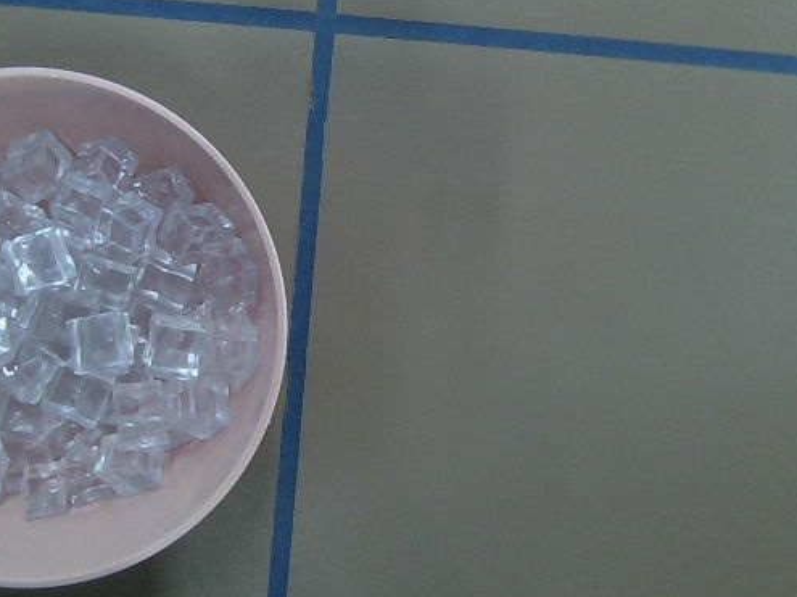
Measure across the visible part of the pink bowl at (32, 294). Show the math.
Actual size ≈ 20.0 cm
Endpoints: (32, 68), (32, 586)
Size in the image = 586 − 68 = 518 px
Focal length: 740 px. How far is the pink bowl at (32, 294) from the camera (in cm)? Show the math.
Distance = focal length × actual size / size in the image = 740 × 20.0 / 518 = 28.6 cm
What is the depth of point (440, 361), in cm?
38.8
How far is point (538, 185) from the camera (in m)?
0.388
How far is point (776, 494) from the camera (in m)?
0.391
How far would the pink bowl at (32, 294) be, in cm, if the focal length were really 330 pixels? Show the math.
Distance = focal length × actual size / size in the image = 330 × 20.0 / 518 = 12.7 cm
